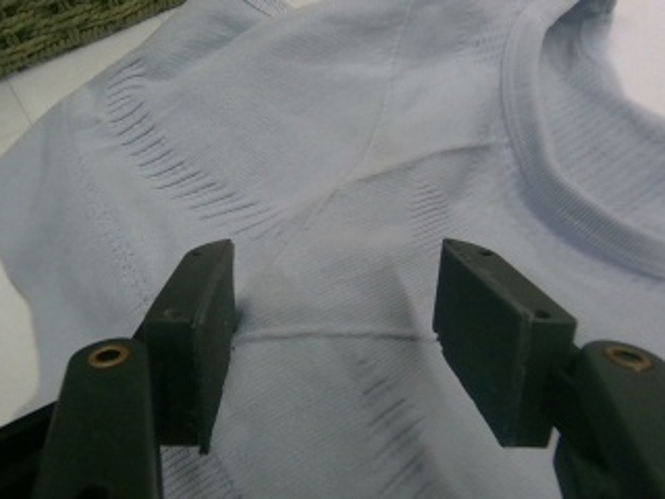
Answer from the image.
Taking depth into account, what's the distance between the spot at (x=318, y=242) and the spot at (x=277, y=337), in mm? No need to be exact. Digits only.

40

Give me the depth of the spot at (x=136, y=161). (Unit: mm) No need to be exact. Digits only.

166

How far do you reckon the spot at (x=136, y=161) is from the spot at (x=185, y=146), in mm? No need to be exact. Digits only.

20

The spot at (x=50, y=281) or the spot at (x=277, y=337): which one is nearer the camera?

spot at (x=277, y=337)

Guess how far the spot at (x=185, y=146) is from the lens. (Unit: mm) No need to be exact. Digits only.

170

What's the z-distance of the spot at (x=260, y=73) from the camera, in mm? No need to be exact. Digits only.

187

